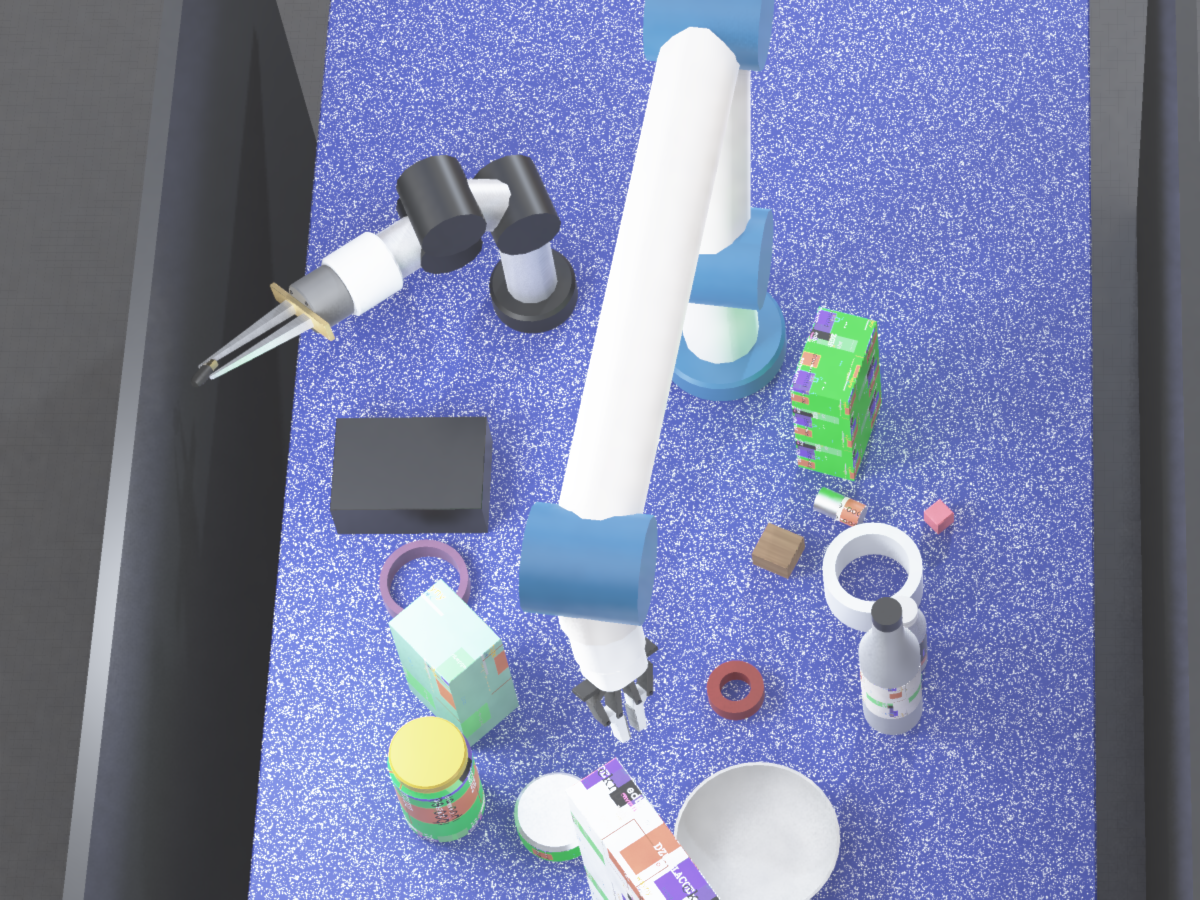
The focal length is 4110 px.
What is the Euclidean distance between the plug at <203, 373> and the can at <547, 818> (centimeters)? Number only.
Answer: 60
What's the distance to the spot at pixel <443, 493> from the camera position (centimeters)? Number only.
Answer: 423
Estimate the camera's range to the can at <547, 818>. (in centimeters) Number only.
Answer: 408
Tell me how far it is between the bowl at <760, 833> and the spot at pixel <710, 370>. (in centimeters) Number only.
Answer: 51
